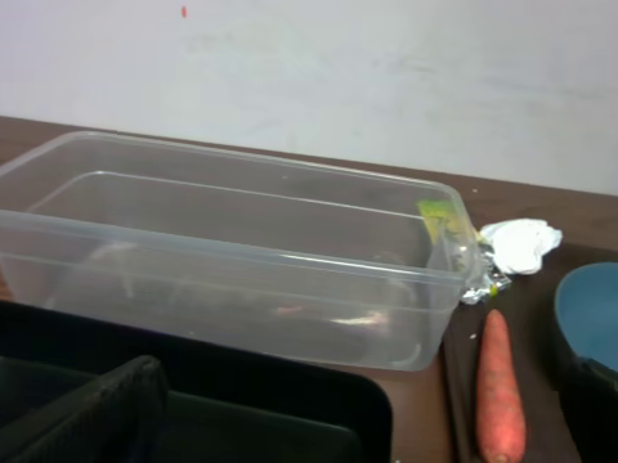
1. remaining fingertip advance to the carrot, in mm? Answer in a sentence.
I'd say 105 millimetres.
2. How far does the white tissue sit to either side of the jaws, in mm? Tell me briefly.
About 165 millimetres to the right.
3. Distance from the jaw tips to the white tissue along the approach axis, in mm? Tell me briefly.
324 millimetres from the fingertips.
4. Tell me whether the carrot sits left of the fingers.
No.
5. wrist cam: the carrot above or below the jaws' center line, how far
In mm, please. Answer in a sentence.
I'd say 137 millimetres down.
